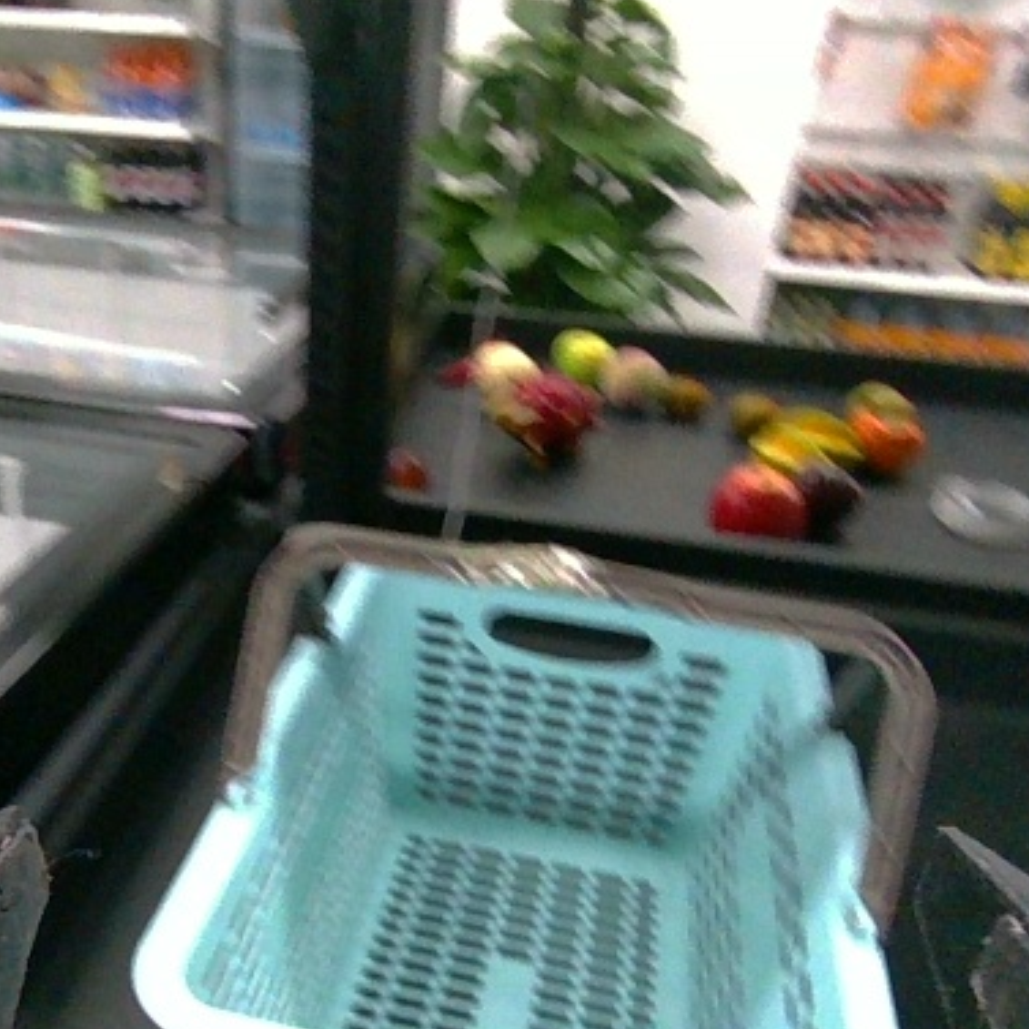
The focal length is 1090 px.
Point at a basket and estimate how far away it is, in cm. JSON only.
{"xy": [514, 943], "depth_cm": 70.3}
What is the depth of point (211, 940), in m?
0.459
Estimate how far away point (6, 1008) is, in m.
0.095
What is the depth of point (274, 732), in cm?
51.7
